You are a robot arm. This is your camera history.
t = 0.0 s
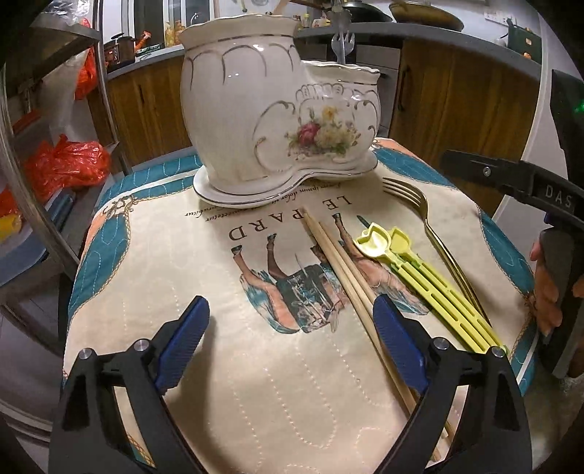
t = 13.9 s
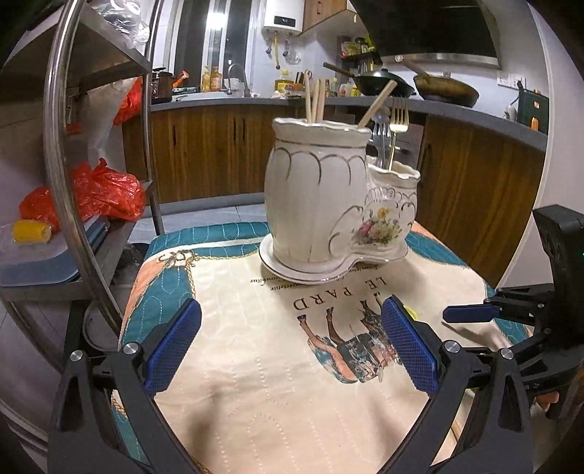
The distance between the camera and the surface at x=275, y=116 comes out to 136.4 cm.
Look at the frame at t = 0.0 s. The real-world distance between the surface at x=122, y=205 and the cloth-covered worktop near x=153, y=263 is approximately 9.6 cm.
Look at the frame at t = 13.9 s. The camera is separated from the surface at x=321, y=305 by 19.9 cm.
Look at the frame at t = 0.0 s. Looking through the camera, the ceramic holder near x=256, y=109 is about 11.6 cm away.
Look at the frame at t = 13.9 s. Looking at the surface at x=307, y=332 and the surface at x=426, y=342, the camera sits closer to the surface at x=426, y=342.
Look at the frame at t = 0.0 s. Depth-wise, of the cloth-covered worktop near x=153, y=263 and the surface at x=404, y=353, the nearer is the surface at x=404, y=353.
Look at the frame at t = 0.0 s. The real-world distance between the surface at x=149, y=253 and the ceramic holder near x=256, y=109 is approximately 12.9 cm.
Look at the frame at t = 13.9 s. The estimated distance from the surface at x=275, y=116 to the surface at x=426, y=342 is 157.0 cm.
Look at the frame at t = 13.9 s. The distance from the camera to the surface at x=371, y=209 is 19.3 cm.
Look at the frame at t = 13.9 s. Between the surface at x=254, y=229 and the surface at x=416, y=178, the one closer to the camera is the surface at x=416, y=178.
